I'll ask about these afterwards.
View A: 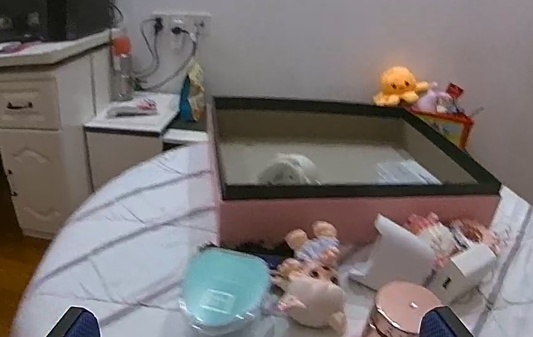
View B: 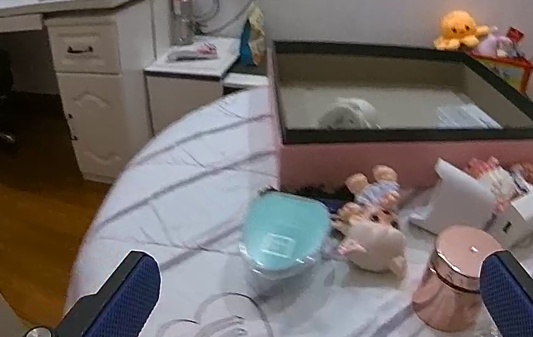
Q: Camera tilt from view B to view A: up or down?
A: Up
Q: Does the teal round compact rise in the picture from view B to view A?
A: No
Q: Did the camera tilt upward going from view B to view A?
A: Yes
